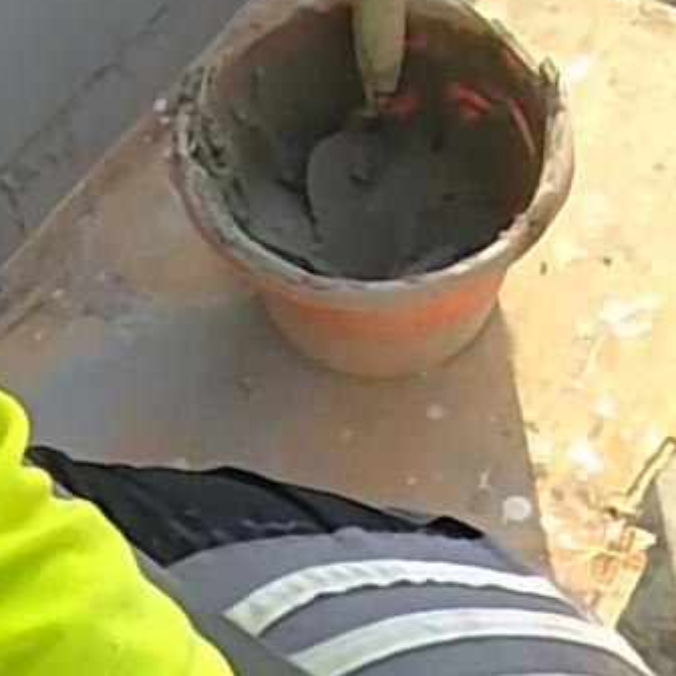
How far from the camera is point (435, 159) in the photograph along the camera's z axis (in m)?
0.821

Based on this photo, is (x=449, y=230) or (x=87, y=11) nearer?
(x=449, y=230)

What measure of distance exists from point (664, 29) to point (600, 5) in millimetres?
69

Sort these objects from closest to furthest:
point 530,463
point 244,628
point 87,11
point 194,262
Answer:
1. point 244,628
2. point 530,463
3. point 194,262
4. point 87,11

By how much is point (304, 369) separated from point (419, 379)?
0.258ft

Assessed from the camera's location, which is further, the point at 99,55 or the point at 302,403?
the point at 99,55

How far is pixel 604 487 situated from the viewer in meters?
0.734

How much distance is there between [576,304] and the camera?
0.818 m

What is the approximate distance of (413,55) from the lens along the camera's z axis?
0.805 meters

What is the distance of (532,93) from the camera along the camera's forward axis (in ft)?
2.361

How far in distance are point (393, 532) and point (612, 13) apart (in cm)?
71.9

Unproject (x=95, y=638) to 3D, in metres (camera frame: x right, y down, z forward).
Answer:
(-0.056, 0.070, 0.275)

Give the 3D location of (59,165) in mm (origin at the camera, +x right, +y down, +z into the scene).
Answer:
(-286, -177, 1201)

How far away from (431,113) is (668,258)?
200 millimetres

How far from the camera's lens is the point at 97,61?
1.159 meters

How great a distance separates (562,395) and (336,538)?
16.95 inches

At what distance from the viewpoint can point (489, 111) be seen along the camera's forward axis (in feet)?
2.543

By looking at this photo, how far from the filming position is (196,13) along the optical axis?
129.8cm

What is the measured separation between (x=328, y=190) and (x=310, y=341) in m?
0.106

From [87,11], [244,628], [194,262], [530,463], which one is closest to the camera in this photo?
[244,628]

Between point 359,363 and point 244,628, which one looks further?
point 359,363

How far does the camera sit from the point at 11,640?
26.7 centimetres

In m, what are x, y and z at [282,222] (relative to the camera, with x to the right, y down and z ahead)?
(-0.037, -0.078, 0.791)
